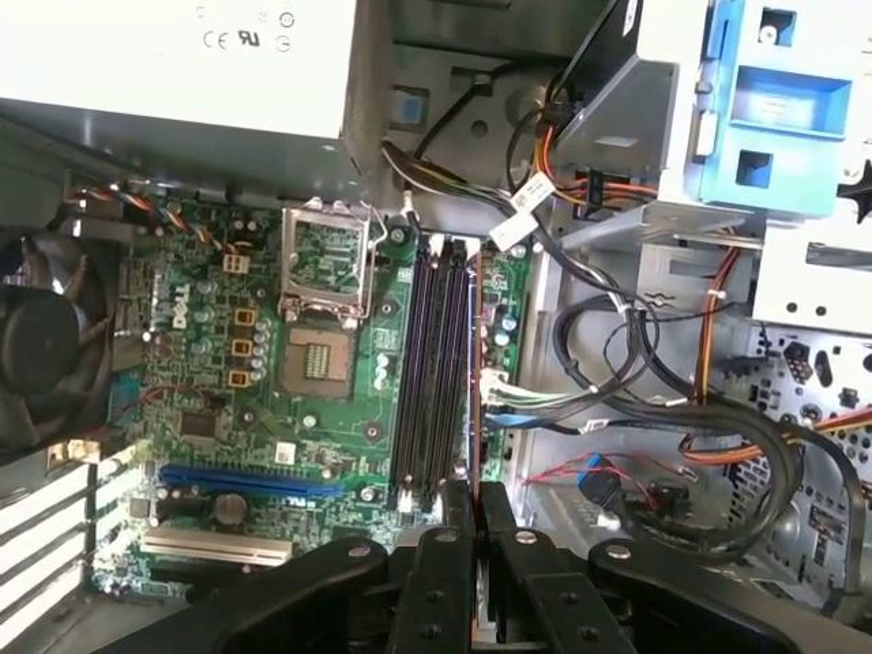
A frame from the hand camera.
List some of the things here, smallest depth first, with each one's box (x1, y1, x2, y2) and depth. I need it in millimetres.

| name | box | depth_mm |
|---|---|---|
| black cooling fan | [0, 234, 117, 455] | 227 |
| black cable bundle | [384, 143, 865, 624] | 258 |
| green motherboard | [91, 200, 530, 597] | 323 |

